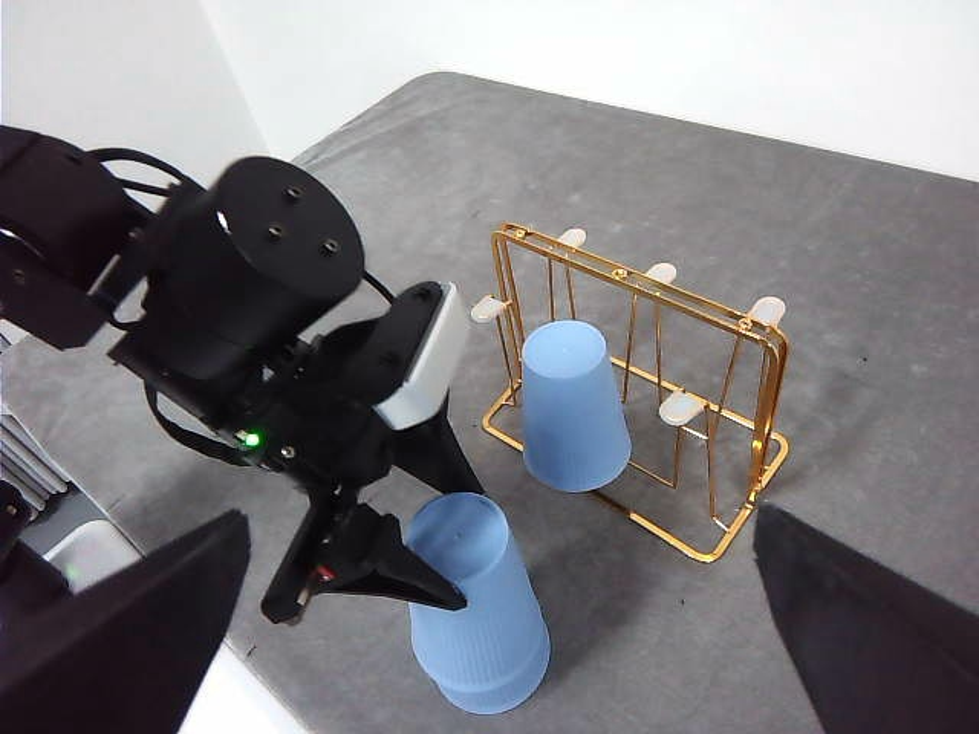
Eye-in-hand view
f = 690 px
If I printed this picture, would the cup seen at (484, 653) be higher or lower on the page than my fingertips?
lower
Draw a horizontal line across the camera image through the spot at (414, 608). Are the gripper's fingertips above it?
yes
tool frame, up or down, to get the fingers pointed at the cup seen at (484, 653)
down
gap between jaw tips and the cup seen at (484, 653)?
roughly 11.3 in
